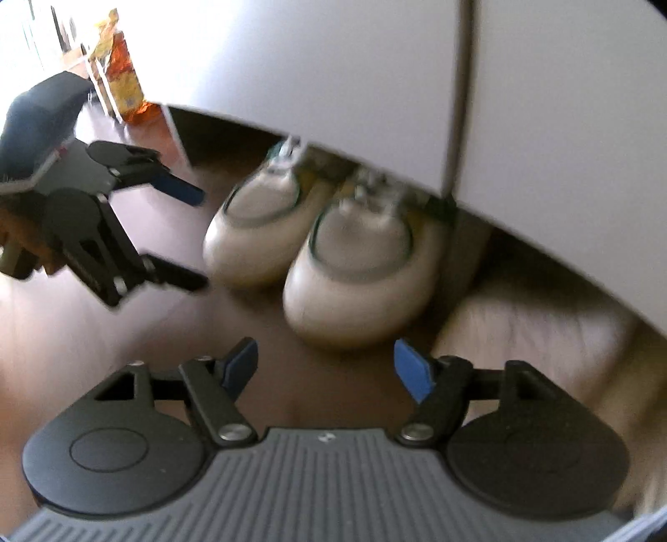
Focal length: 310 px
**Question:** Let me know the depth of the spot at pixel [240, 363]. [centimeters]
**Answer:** 11.4

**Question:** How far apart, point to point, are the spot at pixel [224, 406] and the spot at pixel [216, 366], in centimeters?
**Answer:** 3.6

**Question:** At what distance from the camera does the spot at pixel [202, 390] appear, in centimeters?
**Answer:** 7.7

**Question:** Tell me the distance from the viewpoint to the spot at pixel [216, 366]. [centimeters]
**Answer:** 10.2

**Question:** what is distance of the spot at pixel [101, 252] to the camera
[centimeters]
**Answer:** 16.7

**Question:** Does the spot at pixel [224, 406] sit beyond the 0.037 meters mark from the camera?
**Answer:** Yes

